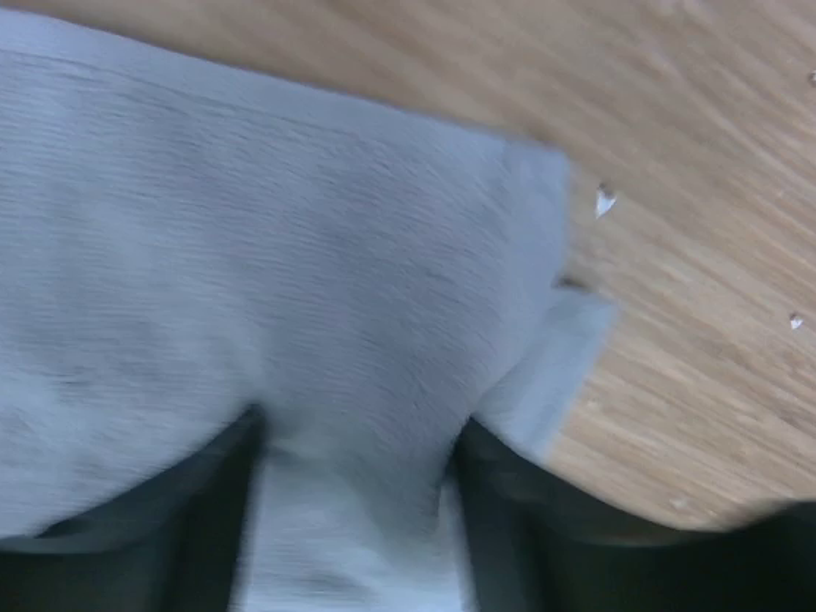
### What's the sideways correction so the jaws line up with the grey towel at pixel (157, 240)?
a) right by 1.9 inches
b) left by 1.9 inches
b

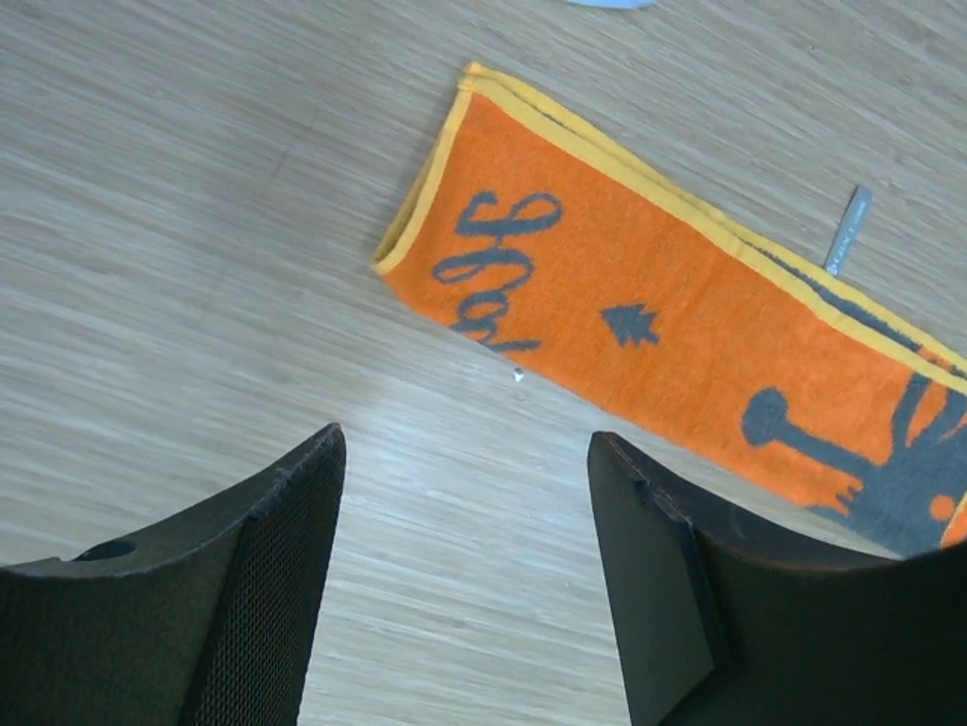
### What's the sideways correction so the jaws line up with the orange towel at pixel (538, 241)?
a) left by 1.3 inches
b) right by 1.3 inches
b

